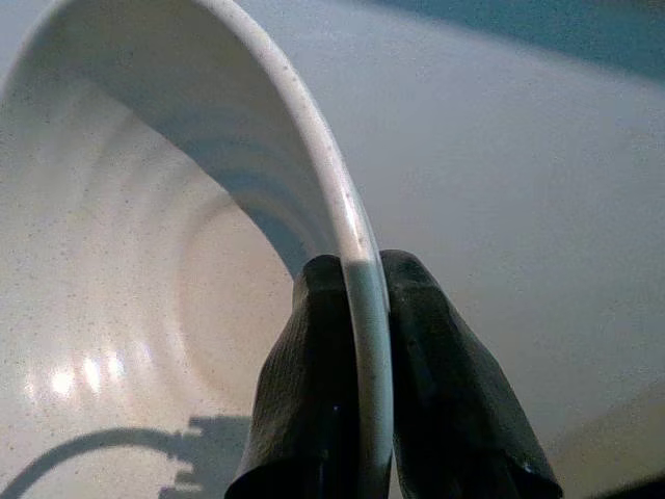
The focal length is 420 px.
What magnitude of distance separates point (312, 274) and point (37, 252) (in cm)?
12.6

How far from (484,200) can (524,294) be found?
0.102 metres

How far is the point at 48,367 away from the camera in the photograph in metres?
0.154

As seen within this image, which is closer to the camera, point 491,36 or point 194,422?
point 194,422

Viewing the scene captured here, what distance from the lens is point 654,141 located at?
22.6cm

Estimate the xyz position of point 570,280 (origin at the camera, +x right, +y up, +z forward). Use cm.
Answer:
(17.8, -2.8, 31.2)

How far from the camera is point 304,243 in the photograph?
0.395ft

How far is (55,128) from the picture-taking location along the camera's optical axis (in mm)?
137

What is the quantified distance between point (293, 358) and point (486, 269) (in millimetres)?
286

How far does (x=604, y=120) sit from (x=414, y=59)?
107mm

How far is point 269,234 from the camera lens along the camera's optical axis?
0.428 ft

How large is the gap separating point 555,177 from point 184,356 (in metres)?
0.230

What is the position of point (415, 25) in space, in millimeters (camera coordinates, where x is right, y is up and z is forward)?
(42, 109, 210)

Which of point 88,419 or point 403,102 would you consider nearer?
point 88,419

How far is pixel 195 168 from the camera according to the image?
13.9 cm

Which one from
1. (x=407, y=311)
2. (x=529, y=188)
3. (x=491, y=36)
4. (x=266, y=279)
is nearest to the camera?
(x=407, y=311)

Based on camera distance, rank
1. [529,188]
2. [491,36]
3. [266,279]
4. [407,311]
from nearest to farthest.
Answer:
[407,311]
[266,279]
[491,36]
[529,188]

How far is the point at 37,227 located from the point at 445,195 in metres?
0.225

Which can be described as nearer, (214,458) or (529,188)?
(214,458)

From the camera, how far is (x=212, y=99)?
11.8 centimetres

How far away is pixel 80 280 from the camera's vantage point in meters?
0.157

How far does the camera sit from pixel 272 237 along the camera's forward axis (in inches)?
5.11

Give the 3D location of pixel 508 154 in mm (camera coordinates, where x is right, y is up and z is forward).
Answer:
(105, 53, 250)
